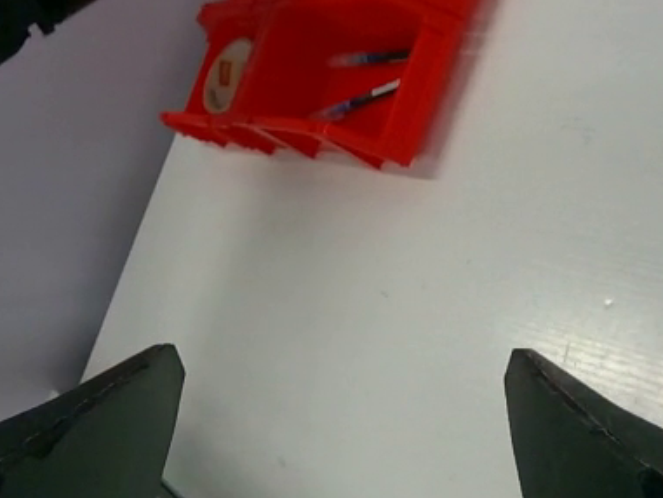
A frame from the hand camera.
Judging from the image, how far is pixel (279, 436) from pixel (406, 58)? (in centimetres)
32.8
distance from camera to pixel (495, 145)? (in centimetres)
48.7
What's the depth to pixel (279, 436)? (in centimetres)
55.5
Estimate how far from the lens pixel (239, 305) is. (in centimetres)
64.9
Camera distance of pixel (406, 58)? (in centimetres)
57.0
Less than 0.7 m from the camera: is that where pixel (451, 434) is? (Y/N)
Y
